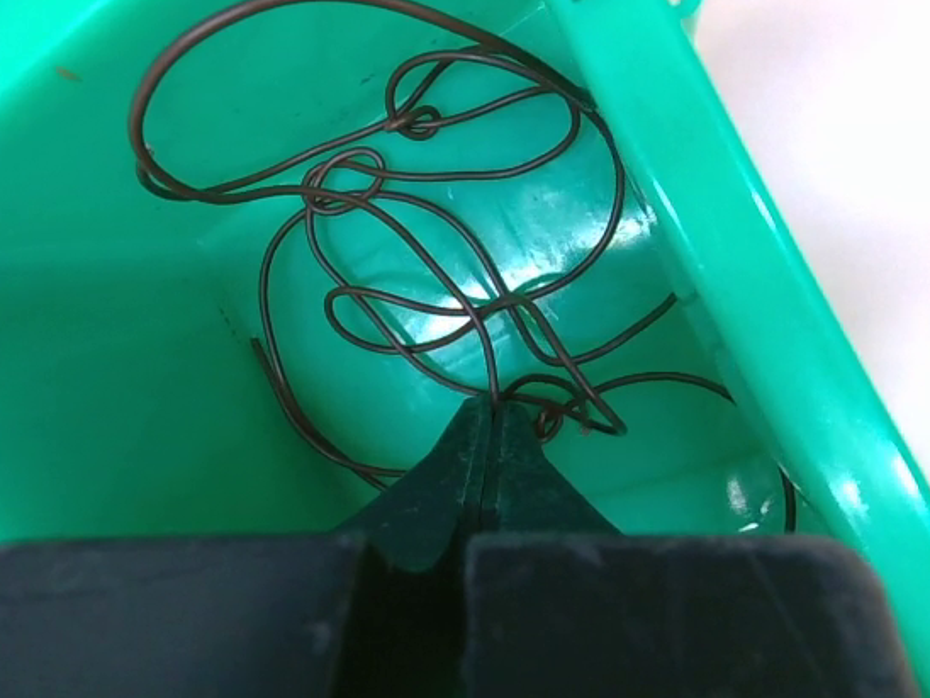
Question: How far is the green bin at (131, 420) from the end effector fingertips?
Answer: 0.095 m

